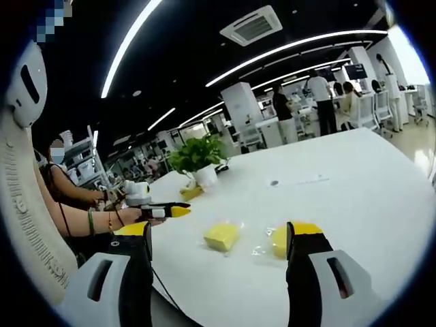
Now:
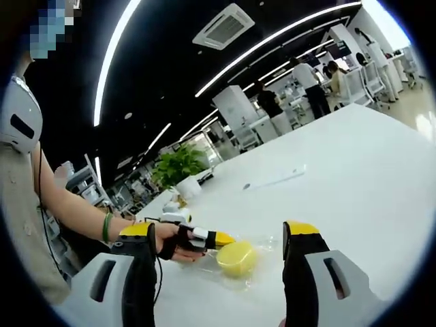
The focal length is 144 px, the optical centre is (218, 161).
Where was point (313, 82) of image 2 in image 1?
[326, 96]
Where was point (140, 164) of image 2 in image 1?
[136, 144]
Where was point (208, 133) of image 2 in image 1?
[208, 125]
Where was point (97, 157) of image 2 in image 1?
[96, 131]
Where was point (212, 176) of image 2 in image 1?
[227, 168]
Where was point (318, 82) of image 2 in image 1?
[330, 97]
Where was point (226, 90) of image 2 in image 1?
[236, 85]
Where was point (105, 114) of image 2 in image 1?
[114, 88]
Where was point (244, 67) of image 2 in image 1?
[259, 66]
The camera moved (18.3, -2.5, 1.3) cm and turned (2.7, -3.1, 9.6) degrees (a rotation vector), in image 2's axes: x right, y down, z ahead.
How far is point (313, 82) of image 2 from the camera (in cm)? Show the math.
In image 1: (326, 96)
Lens distortion: too large to triangulate
Depth by eye ~ 182.7 cm
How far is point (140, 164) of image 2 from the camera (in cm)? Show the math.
In image 1: (136, 144)
Lens distortion: too large to triangulate
Depth by eye ~ 549.0 cm
